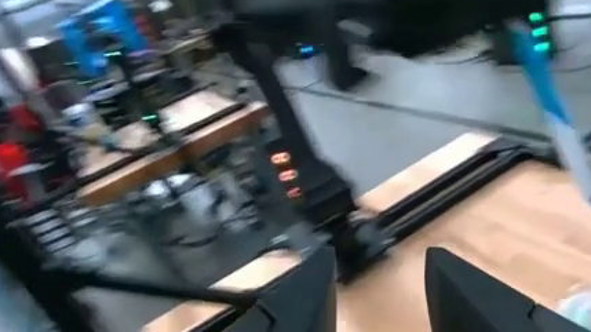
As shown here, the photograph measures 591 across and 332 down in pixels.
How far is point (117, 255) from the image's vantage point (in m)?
2.64

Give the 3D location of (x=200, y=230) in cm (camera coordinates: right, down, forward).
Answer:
(-57.1, 39.9, 278.6)

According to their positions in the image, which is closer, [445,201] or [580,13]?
[445,201]

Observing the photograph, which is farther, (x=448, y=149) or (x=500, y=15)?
(x=448, y=149)

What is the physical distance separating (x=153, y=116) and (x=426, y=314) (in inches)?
68.02

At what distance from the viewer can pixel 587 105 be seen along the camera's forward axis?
2559 mm

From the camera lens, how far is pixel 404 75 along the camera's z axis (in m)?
4.55

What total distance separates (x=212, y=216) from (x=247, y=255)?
0.63 meters

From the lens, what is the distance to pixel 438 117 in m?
3.26

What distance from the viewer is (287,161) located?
65.5 cm

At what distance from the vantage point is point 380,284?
0.63m

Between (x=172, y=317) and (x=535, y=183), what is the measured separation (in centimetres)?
64.6

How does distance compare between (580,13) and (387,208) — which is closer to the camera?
(387,208)

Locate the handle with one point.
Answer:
[553,105]

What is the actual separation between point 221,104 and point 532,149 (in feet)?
5.30

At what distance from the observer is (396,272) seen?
0.64 meters

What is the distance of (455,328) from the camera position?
82 mm

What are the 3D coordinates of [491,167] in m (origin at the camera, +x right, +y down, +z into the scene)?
(0.345, 0.002, 0.754)
